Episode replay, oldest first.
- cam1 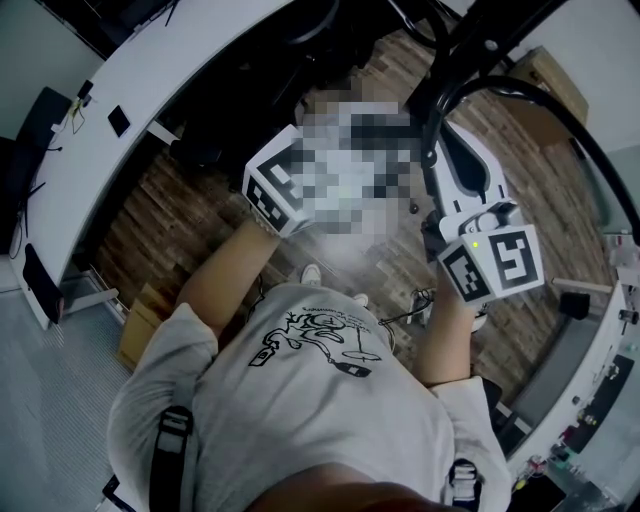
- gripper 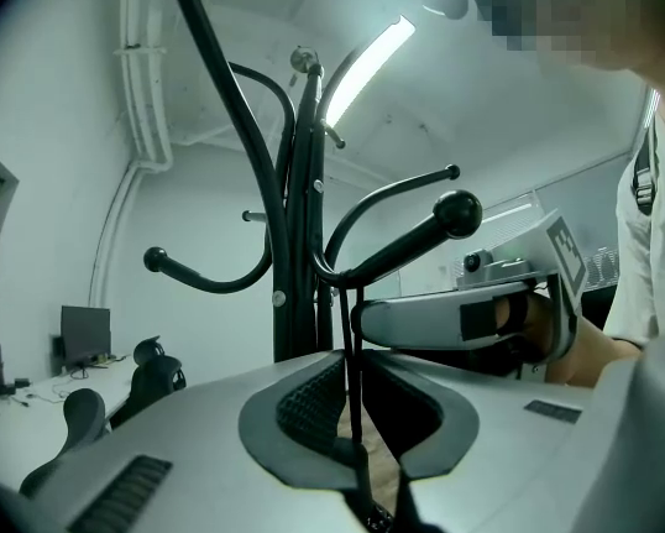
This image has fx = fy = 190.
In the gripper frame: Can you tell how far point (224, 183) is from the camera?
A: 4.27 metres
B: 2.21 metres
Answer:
B
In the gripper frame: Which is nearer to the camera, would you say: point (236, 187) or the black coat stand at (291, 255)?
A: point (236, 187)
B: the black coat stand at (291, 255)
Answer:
B
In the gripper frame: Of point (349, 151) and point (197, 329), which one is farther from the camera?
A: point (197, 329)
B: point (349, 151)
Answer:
B
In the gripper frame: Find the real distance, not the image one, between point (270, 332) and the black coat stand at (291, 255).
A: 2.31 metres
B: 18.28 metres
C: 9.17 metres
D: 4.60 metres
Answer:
A
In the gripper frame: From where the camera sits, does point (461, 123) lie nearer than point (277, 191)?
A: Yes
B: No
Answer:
B
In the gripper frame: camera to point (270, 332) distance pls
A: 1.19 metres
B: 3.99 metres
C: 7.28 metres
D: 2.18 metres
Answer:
D
